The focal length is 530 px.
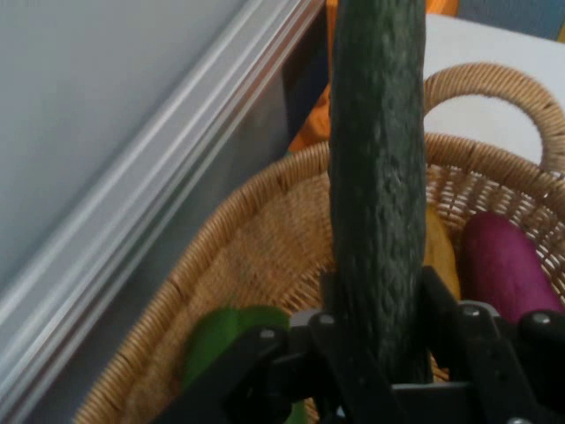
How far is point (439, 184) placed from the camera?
0.356 metres

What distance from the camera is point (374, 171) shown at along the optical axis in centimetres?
14.6

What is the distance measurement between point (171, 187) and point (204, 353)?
0.172m

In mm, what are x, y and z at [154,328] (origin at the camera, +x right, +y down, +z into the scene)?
(-72, 65, 298)

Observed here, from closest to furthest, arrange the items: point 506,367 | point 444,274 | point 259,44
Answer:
point 506,367 → point 444,274 → point 259,44

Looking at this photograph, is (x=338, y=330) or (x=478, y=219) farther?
(x=478, y=219)

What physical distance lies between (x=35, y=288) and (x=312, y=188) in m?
0.210

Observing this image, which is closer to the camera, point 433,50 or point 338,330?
point 338,330

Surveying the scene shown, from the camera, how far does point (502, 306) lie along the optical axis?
0.978 ft

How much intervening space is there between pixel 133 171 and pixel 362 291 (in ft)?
1.064

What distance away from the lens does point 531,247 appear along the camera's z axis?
0.320 m

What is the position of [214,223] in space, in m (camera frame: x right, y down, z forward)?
(-0.042, 0.008, 0.326)

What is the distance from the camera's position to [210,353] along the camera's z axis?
0.303 meters

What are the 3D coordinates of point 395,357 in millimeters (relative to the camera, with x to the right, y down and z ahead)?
(32, 42, 154)

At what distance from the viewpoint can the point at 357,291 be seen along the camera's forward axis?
0.153m

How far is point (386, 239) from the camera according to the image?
149mm

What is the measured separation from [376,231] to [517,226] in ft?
0.713

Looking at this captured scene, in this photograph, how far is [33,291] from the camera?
38.5 cm

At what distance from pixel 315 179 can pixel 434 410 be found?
26.1 cm

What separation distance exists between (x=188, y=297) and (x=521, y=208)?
21.0 centimetres

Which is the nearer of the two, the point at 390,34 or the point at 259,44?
the point at 390,34

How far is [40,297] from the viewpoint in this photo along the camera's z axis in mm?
382

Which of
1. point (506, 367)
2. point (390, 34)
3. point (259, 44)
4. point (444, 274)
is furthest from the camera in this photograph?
point (259, 44)
